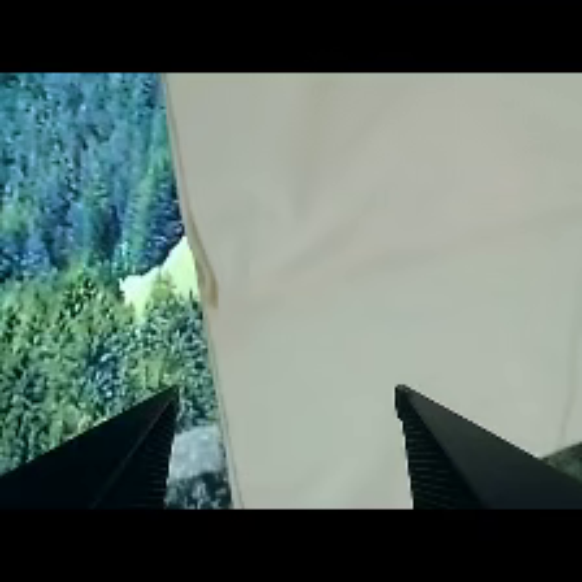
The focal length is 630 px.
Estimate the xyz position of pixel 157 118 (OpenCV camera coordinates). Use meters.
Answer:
(-0.060, -0.096, 0.325)

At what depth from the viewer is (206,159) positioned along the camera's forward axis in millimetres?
337

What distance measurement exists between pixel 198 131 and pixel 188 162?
0.058 ft

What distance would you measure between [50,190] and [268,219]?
11.7 cm

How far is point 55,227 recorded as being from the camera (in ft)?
1.026

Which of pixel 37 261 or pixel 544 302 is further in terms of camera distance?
pixel 544 302

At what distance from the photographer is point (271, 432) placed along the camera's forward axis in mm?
369

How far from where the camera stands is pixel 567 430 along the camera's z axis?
0.454m

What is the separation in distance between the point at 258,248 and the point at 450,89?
0.536 feet

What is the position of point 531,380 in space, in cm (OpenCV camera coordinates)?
(18.2, 5.5, 43.6)

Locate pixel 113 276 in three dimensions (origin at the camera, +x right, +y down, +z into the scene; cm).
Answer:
(-8.2, -1.3, 32.5)

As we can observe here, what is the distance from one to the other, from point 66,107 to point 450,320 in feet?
0.864

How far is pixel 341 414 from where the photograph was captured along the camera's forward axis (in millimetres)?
385

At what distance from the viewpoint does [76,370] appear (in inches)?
12.65

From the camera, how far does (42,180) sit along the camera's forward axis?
309mm

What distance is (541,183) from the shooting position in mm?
425

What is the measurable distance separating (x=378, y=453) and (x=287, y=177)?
0.182 meters

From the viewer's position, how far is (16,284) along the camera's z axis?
309mm

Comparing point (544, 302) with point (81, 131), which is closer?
point (81, 131)

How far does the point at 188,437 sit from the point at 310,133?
0.186 meters
